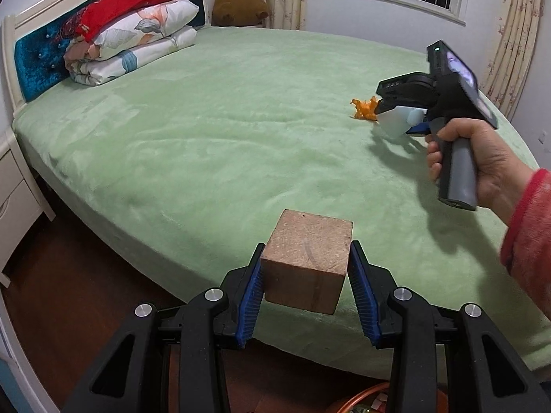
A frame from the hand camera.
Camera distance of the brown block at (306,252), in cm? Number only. 9.8
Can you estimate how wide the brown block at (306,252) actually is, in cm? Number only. 3.5
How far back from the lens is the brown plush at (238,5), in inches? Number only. 66.1
